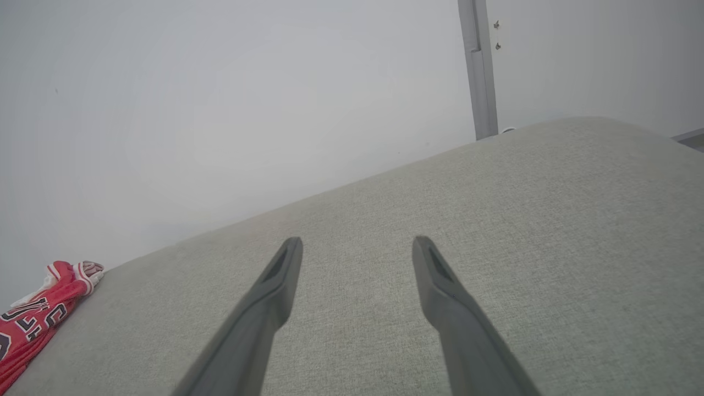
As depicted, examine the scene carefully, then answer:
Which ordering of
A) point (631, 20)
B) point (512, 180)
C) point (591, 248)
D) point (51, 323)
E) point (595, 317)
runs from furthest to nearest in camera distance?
point (631, 20), point (51, 323), point (512, 180), point (591, 248), point (595, 317)

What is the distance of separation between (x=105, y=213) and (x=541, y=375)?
0.890m

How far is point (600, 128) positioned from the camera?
1.192ft

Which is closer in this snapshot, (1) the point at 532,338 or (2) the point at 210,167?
(1) the point at 532,338

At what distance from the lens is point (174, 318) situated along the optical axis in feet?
1.065

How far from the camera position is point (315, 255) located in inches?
12.69

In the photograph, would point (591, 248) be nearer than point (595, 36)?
Yes

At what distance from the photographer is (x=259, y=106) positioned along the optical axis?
559mm

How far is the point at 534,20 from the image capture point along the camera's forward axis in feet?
1.691

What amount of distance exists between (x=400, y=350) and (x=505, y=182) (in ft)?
0.743

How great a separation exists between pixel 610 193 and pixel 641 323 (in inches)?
5.52

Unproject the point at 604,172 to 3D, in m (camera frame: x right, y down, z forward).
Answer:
(0.271, -0.026, 0.283)

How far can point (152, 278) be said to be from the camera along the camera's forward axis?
0.438 meters

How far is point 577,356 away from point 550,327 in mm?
21

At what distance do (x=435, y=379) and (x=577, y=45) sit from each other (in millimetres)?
692

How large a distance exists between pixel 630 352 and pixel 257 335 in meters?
0.214

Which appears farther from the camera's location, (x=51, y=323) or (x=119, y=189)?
(x=119, y=189)

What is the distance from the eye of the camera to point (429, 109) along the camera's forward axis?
1.877 ft

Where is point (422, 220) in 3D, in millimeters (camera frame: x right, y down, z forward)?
(81, 26, 309)

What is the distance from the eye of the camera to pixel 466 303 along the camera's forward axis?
0.073m

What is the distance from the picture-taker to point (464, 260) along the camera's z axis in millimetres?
245

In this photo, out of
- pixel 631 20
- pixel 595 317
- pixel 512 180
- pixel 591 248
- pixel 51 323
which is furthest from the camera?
pixel 631 20

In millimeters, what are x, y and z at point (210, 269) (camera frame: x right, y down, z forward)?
(-199, 103, 385)
